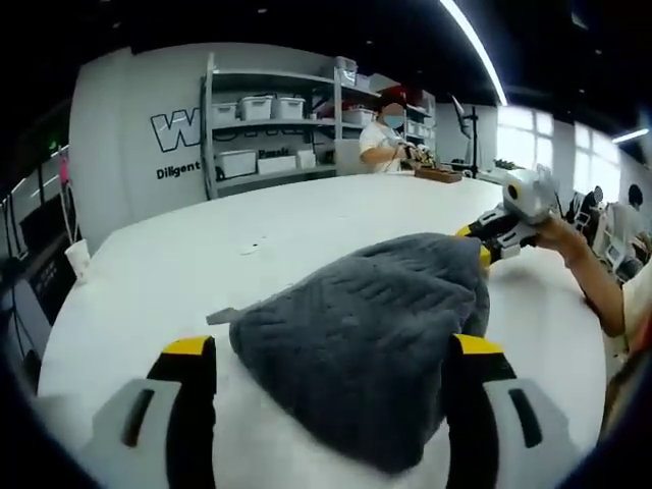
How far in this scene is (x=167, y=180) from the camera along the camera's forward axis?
70.71 inches

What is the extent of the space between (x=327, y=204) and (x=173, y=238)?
437mm

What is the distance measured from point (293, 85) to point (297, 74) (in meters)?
0.35

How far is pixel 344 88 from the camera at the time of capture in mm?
2279

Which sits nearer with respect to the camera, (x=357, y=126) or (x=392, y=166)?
(x=392, y=166)

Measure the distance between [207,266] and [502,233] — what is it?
476 millimetres

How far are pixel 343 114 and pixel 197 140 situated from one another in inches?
80.79

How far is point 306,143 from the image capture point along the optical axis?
2.82 metres

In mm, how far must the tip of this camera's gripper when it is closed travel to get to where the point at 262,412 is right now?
85

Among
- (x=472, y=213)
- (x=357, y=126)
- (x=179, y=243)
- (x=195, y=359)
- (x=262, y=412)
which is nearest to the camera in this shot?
(x=195, y=359)

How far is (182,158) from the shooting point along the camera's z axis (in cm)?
184.0

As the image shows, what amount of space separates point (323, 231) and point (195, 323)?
0.955ft

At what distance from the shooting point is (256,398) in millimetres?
125

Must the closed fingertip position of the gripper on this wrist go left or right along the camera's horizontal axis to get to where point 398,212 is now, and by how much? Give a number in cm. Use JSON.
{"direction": "right", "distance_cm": 18.2}

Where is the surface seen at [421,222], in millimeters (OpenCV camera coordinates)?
(211, -51, 465)

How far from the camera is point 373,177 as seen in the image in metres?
1.17

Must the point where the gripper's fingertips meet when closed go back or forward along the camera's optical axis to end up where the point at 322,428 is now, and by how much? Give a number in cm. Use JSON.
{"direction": "back", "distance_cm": 2.6}

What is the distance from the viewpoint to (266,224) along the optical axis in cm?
47.9

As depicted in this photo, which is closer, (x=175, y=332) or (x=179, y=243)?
(x=175, y=332)

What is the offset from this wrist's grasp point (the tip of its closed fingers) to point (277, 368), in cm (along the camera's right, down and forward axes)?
(-3.4, 3.5, 0.4)

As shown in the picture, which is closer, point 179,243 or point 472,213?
point 179,243

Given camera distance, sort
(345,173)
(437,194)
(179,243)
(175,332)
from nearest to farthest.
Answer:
(175,332), (179,243), (437,194), (345,173)

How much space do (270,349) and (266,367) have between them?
15mm

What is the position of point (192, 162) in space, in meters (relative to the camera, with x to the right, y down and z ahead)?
(-1.548, -0.920, 1.931)

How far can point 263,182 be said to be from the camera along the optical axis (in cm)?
254.4

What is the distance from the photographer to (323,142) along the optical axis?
115.47 inches

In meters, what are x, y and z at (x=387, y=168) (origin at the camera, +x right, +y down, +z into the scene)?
(0.417, -0.549, 1.455)
